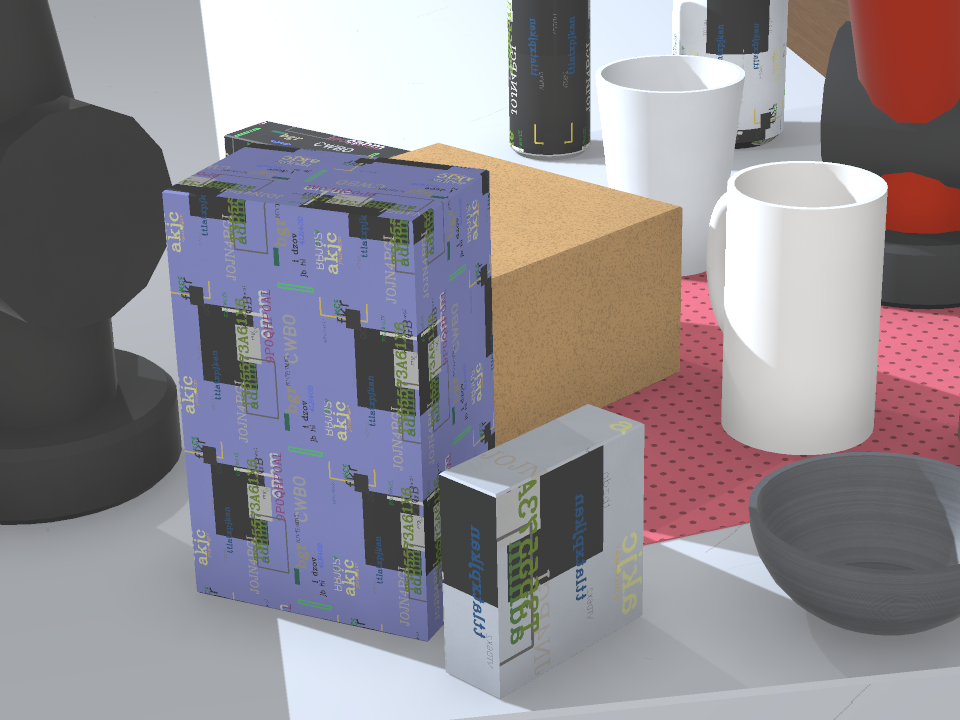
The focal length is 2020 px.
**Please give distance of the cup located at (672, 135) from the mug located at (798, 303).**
Approx. 8.7 inches

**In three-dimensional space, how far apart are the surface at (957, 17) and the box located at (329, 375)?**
Approx. 16.1 inches

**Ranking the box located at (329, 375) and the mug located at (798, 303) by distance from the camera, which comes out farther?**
The mug

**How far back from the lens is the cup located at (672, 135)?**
Approx. 41.9 inches

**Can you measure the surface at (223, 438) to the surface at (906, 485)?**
Approx. 10.6 inches

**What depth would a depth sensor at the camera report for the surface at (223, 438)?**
Approx. 29.8 inches

